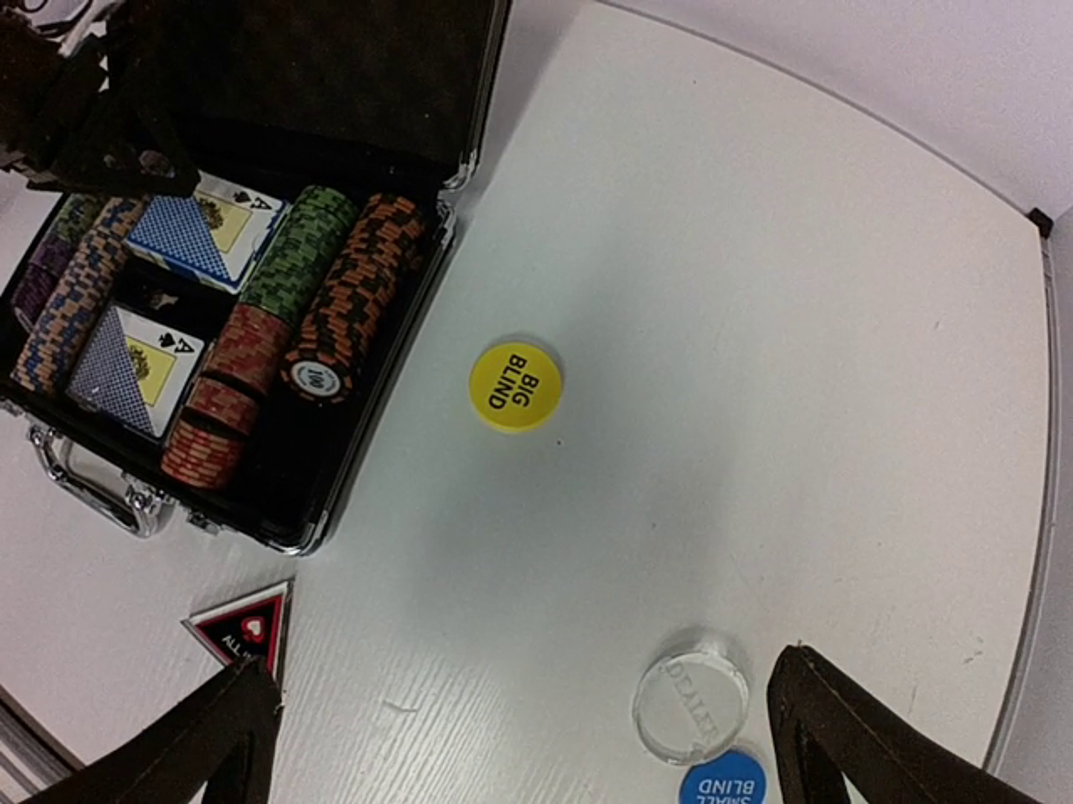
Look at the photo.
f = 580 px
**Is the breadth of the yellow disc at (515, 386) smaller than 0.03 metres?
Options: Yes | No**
No

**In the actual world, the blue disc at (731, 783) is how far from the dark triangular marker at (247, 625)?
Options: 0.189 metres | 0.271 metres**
0.271 metres

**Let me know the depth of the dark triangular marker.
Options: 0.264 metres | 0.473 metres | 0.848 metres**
0.264 metres

